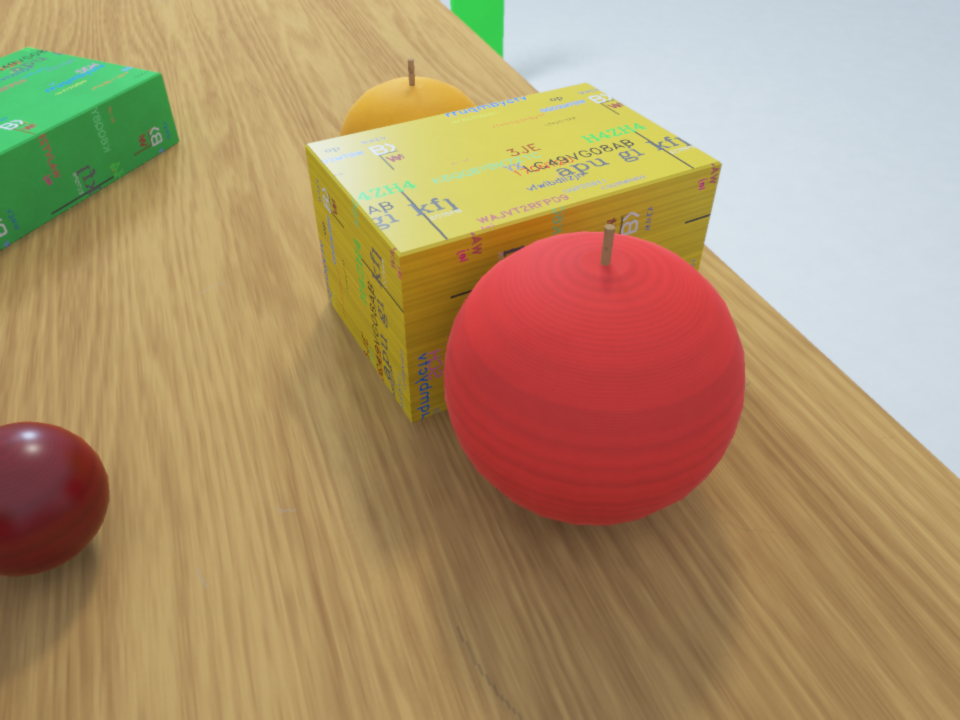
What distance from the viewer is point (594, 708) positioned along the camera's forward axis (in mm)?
184

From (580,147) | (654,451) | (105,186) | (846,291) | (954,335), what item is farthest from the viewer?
(846,291)

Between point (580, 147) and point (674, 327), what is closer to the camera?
point (674, 327)

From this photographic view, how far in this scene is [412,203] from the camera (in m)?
0.232

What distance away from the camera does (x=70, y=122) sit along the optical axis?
0.344m

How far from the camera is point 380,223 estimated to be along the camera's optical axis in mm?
223

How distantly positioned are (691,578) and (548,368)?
0.077m

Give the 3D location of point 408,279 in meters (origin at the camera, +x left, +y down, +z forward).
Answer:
(0.020, -0.022, 0.217)

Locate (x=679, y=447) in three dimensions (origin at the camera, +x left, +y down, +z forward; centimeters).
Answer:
(-4.7, 2.0, 18.3)

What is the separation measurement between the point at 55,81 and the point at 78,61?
0.026 meters

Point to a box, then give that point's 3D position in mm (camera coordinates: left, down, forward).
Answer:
(484, 206), at (-1, -45, 231)

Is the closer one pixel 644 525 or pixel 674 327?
pixel 674 327

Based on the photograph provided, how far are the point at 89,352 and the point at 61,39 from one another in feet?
1.161

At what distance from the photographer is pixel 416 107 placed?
30.3cm

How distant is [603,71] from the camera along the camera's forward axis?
8.661 ft

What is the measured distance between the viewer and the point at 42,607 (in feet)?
0.667

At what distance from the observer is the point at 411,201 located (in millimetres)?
233

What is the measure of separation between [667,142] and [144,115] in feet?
0.853
